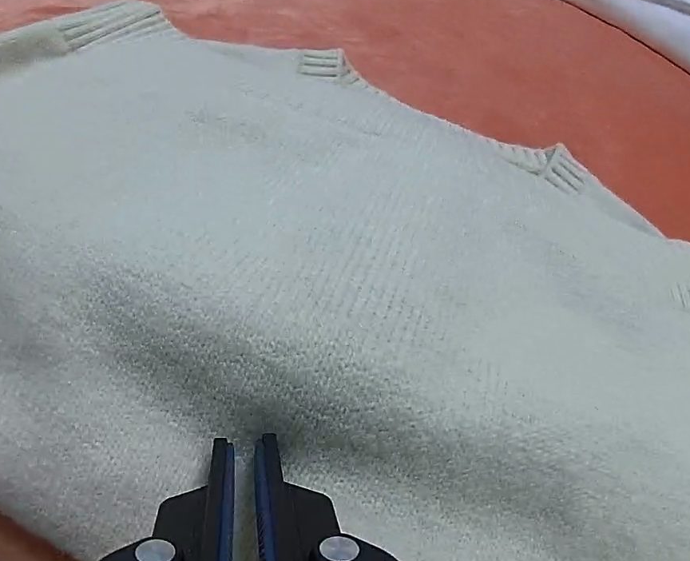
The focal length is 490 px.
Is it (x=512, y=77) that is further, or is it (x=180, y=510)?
(x=512, y=77)

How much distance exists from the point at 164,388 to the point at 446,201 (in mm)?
130

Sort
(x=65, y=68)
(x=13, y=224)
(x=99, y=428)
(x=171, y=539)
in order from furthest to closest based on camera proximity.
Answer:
(x=65, y=68) > (x=13, y=224) > (x=99, y=428) > (x=171, y=539)

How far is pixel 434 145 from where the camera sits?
0.229m

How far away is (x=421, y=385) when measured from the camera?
0.424 ft

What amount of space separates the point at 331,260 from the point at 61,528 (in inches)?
4.25

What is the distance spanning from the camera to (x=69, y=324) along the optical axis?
0.122 m

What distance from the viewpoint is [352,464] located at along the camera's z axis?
0.120m

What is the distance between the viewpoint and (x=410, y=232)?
0.174 metres

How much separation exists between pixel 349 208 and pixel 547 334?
0.081 metres

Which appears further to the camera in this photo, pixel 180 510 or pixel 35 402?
pixel 35 402

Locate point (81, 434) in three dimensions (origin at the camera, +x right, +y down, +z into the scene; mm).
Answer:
(-65, 38, 107)

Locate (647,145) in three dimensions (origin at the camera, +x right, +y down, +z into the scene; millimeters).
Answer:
(295, -134, 402)

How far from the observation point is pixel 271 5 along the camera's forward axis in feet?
1.284

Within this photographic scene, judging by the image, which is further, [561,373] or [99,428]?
[561,373]

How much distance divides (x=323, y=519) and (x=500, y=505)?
58mm

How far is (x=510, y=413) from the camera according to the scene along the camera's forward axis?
0.429ft

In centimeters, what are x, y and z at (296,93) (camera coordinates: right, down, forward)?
(-2.1, -9.3, 23.4)

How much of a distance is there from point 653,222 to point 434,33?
0.259 m

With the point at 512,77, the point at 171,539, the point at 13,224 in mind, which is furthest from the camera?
the point at 512,77

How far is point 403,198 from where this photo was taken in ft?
0.619

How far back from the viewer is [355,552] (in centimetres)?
7.3

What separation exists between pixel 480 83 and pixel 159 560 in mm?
387
